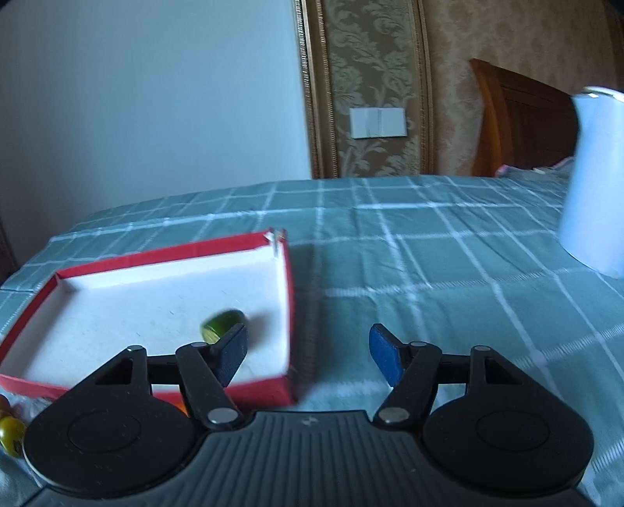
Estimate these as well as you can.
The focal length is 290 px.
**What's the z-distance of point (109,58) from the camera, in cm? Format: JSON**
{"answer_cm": 55.6}

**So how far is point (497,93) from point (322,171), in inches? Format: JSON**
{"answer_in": 27.9}

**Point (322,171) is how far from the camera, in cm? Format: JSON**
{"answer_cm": 79.7}

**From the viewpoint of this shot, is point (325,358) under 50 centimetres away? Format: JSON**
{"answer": true}

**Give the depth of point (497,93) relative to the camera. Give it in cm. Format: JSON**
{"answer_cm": 74.0}

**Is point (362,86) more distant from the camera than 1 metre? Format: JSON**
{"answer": false}

